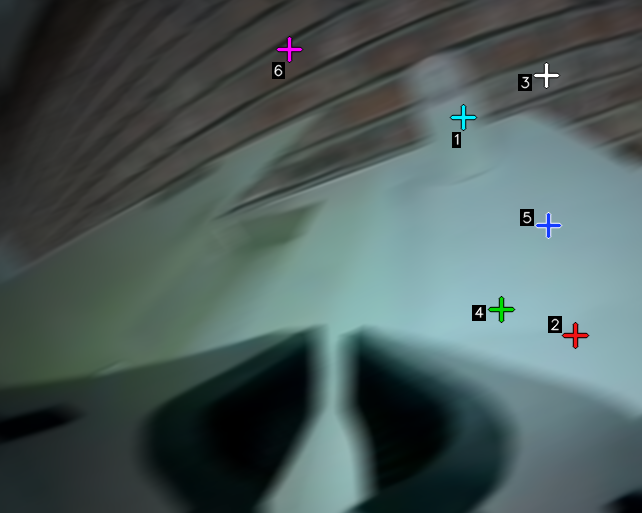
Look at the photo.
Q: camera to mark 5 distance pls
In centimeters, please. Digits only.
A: 17.9
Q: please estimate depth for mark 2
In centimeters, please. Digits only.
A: 11.8
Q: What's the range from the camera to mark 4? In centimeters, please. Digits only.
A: 15.6
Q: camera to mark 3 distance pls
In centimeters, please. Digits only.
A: 29.2
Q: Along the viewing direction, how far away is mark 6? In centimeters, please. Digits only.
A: 36.5
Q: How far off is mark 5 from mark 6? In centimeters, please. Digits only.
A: 42.5
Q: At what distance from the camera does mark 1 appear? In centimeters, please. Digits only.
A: 23.7
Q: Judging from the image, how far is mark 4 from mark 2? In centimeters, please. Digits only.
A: 4.6
